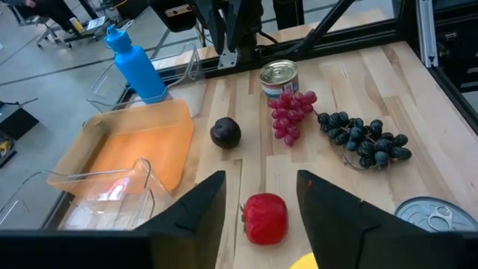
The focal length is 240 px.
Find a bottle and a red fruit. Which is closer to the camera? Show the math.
Bottle: at (133, 63), depth ~ 55.4 cm
Red fruit: at (264, 212), depth ~ 30.7 cm
Comparison: 30.7 < 55.4
Closer: red fruit
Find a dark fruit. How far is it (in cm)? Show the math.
Location: (225, 131)
Edge pixels: (217, 145), (235, 121)
Size in the image = sqrt((235 - 217)**2 + (145 - 121)**2) = 30 px
Physical size ~ 5.4 cm
Depth = focal length * physical size / size in the image = 240 * 5.4 / 30 = 43.2 cm
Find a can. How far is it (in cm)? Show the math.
Location: (279, 72)
Edge pixels: (261, 82), (297, 74)
Size in the image = sqrt((297 - 261)**2 + (82 - 74)**2) = 37 px
Physical size ~ 7.6 cm
Depth = focal length * physical size / size in the image = 240 * 7.6 / 37 = 49.3 cm
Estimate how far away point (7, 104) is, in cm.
254.7
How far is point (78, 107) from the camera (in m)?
2.595
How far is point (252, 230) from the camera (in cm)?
30.7
